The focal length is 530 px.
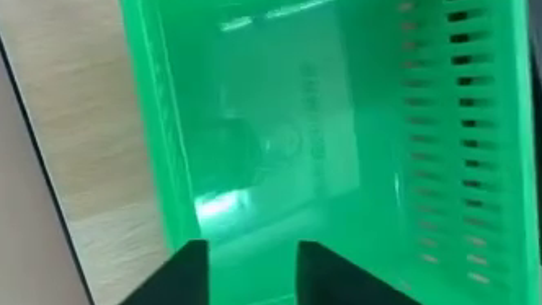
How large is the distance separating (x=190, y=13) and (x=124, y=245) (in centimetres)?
9.9

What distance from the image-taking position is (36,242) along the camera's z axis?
9.13 inches

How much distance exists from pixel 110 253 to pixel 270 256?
0.068 m

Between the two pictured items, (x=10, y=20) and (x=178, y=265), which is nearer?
(x=178, y=265)

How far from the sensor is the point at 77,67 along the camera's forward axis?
204 millimetres

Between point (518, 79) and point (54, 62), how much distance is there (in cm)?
16.4

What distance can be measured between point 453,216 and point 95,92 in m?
0.150

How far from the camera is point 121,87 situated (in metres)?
0.209

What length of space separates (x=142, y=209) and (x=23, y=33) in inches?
3.32

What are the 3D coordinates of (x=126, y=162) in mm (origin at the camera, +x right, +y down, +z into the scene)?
(-60, 4, 213)

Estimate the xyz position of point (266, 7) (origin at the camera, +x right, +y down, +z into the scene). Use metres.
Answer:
(-0.003, -0.059, 0.217)

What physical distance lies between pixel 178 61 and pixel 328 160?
0.250 feet

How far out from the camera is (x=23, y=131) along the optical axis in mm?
228

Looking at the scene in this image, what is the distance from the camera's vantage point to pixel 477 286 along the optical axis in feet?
0.683

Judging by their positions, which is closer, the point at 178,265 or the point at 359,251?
the point at 178,265

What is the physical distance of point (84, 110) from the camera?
206 millimetres

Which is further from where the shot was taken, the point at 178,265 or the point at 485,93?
the point at 485,93

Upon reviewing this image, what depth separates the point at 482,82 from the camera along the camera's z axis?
191mm

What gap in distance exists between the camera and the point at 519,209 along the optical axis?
0.605 feet

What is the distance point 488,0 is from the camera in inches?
7.10

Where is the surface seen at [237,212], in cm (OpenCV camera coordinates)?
(-1.5, 2.5, 22.2)
